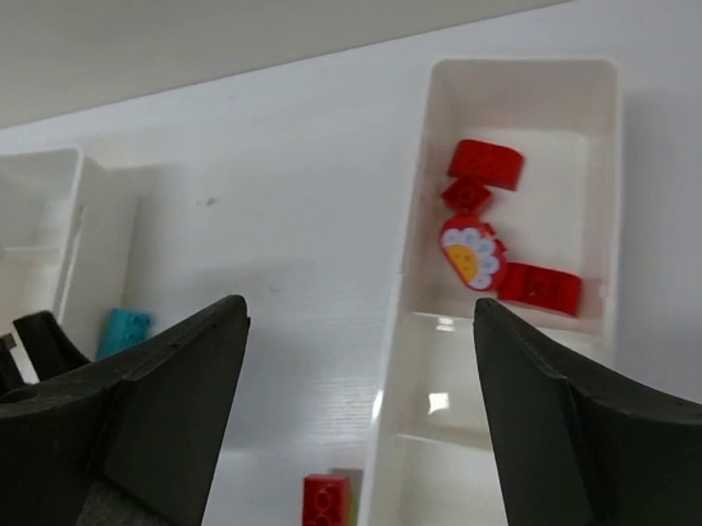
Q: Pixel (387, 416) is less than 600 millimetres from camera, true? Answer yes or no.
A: yes
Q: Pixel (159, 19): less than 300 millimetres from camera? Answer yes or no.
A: no
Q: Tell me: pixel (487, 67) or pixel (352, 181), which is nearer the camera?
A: pixel (487, 67)
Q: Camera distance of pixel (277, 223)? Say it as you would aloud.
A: four hundred ninety-two millimetres
